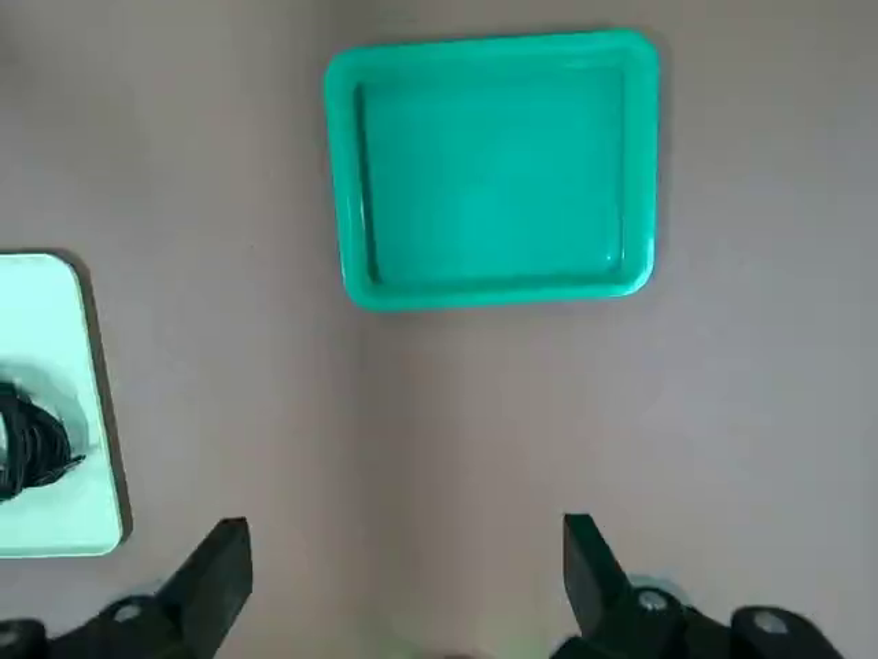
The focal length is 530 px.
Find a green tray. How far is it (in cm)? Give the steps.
Position in the image: (494, 164)
Edge pixels: (332, 181), (656, 161)
Size in pixels = √((656 - 332)² + (181 - 161)²) = 325 px
Physical size ≈ 33.8 cm
Depth = focal length × physical size / size in pixels = 530 × 33.8 / 325 = 55.1 cm
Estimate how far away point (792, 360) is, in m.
0.612
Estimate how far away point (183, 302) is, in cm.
60.8
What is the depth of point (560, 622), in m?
0.695
